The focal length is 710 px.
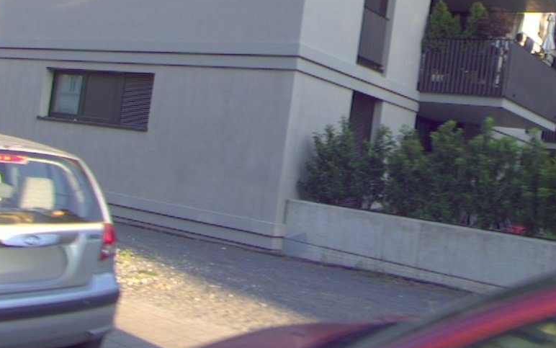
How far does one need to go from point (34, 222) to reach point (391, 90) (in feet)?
34.7

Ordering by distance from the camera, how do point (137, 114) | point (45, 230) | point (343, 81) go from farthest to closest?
point (137, 114), point (343, 81), point (45, 230)

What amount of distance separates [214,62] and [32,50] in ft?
18.0

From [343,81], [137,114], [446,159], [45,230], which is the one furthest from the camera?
[137,114]

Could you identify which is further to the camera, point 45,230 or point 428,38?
point 428,38

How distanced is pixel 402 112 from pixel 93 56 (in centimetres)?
632

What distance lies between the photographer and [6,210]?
4.77m

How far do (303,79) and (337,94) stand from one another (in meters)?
1.09

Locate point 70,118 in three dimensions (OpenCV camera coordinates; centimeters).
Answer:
(-425, -113, 1568)

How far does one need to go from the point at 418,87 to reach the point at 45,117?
8.03 metres

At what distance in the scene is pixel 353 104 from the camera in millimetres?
13619

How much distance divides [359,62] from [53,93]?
6.88 meters

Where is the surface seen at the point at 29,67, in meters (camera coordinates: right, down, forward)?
(-5.31, -2.25, 16.41)

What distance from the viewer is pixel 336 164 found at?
11.6 m

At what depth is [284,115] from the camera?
11777 millimetres

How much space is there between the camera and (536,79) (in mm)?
14976

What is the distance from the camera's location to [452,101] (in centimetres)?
1453

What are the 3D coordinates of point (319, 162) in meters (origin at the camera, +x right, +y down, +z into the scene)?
(0.73, -0.18, 11.92)

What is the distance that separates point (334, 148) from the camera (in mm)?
11571

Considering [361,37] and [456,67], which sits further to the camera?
[456,67]

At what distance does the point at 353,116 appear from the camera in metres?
13.6

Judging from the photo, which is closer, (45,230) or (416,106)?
(45,230)

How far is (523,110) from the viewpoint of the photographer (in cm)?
1469
